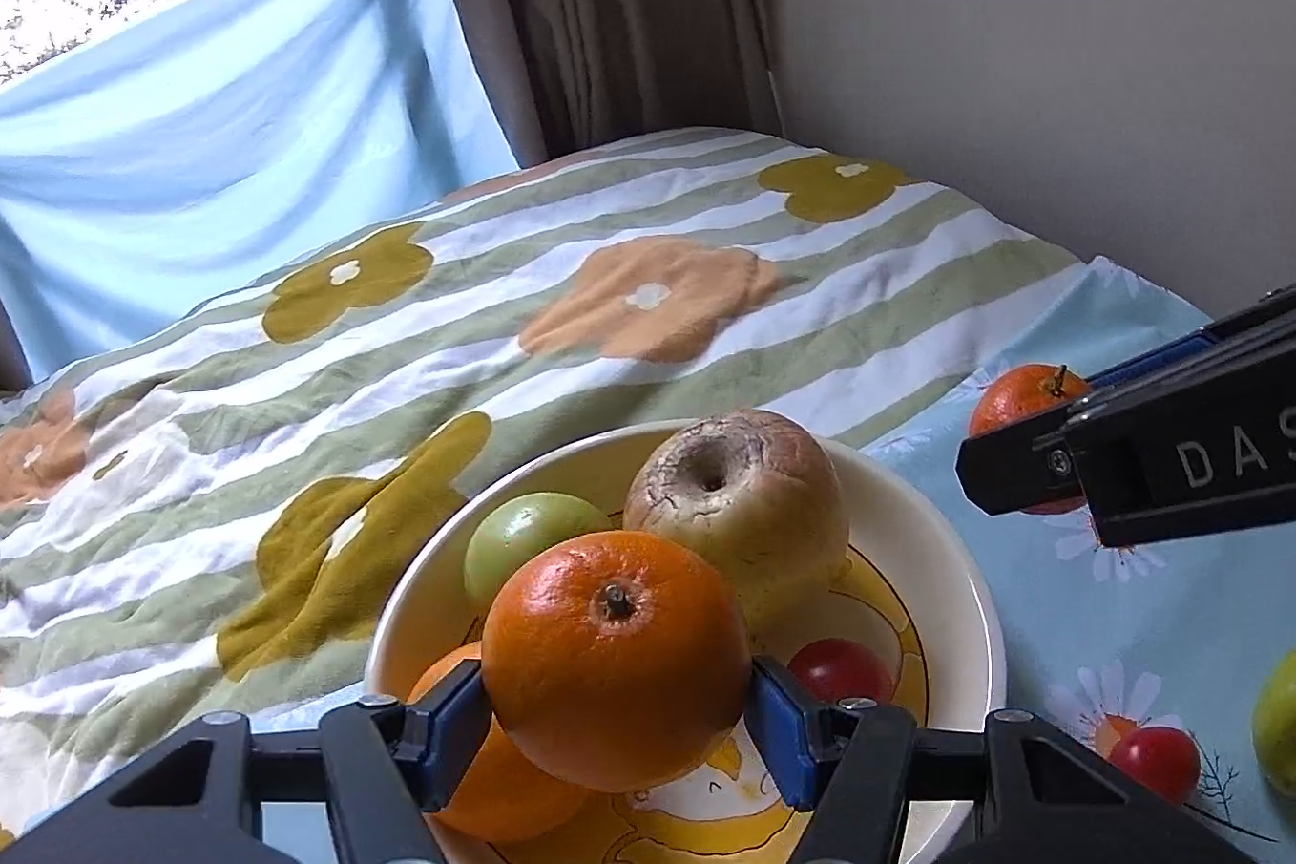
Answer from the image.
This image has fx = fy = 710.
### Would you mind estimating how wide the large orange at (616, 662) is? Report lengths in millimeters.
51 millimeters

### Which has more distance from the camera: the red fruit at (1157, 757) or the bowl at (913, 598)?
The bowl

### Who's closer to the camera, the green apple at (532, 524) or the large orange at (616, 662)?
The large orange

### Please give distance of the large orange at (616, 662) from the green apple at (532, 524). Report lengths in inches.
4.3 inches

